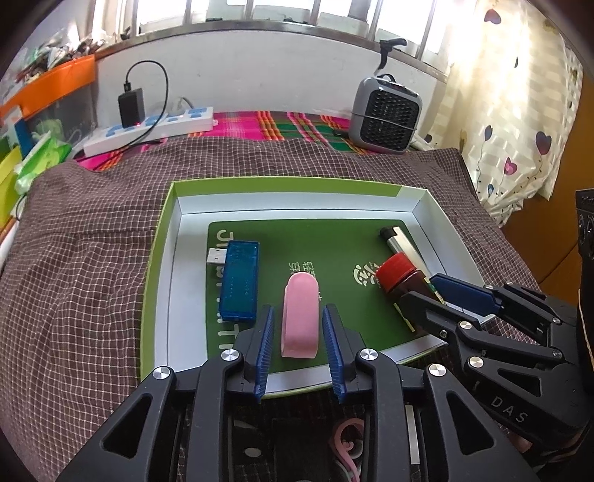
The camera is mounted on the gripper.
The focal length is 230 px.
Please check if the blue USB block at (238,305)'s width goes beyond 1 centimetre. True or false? True
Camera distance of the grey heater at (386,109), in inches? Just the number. 11.5
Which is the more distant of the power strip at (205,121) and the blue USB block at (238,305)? power strip
